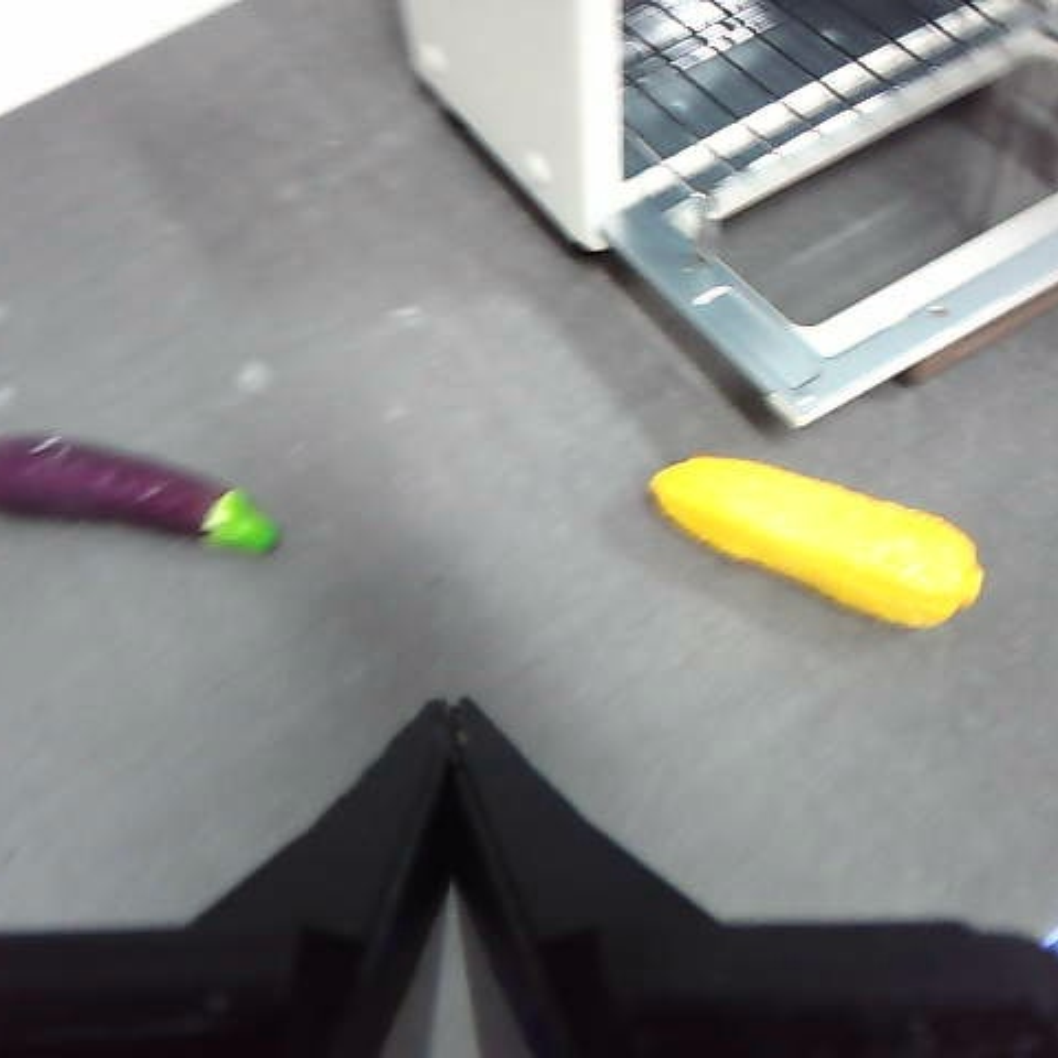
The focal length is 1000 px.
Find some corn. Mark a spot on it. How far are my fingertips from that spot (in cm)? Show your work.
Where the fingertips would meet: at (456, 771), depth ≈ 12.3 cm
Corn: at (889, 560), depth ≈ 39.0 cm
Ahead = object depth - fingertip depth = 39.0 - 12.3 = 26.7 cm
Right of the fingertips ≈ 17.0 cm
Down from the fingertips ≈ -1.8 cm
Distance = √(ahead² + right² + down²) = √(26.7² + 17.0² + (-1.8)²) = 31.7 cm
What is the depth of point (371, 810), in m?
0.098
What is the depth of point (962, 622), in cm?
41.5
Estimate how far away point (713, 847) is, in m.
0.386
